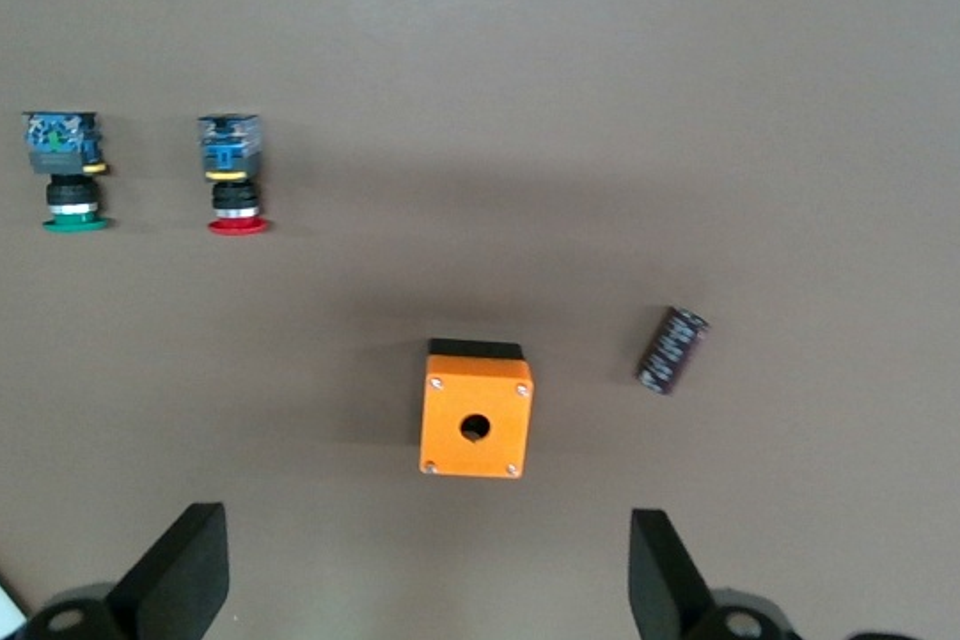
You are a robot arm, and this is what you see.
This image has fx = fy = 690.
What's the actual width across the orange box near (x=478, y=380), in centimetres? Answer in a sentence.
In reality, the orange box near (x=478, y=380) is 7.2 centimetres wide.
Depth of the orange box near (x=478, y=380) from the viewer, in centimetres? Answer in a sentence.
Looking through the camera, the orange box near (x=478, y=380) is about 46.6 centimetres away.
